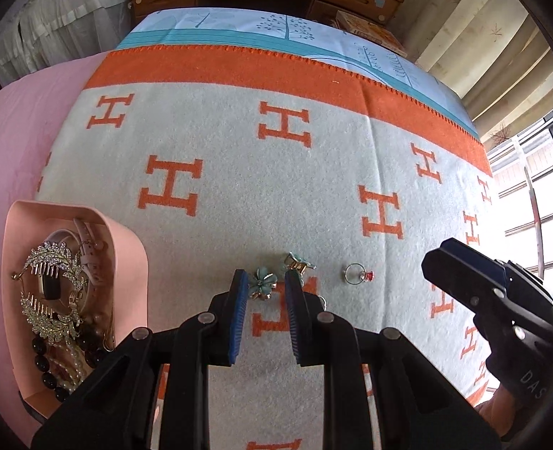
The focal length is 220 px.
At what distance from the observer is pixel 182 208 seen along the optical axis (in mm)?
145

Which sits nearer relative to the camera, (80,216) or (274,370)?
(80,216)

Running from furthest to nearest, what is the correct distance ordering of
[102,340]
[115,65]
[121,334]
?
[115,65], [102,340], [121,334]

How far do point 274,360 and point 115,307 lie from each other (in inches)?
4.27

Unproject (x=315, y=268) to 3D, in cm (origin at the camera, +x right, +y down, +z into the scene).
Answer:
(2.8, 3.1, 15.4)

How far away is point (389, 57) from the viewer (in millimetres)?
266

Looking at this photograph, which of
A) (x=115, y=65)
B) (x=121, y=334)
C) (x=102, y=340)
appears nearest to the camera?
(x=121, y=334)

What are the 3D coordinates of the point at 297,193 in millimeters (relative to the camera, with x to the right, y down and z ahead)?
(16, -23, 164)

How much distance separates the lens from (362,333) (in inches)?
2.93

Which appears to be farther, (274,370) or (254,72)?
(254,72)

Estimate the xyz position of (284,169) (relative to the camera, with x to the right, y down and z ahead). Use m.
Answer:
(0.006, -0.043, 0.166)

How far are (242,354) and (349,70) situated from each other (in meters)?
0.323

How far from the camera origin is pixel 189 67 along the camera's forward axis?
173 mm

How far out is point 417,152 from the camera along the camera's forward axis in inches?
8.17

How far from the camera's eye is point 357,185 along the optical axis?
0.177 m

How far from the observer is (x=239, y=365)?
0.129m

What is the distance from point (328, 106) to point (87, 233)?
0.239 meters

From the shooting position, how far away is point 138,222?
136 mm

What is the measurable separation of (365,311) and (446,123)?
0.320 metres

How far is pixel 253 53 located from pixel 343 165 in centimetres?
16.5

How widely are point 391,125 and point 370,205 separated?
113 millimetres

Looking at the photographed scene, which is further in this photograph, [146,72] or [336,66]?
[336,66]

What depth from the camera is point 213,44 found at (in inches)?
7.47
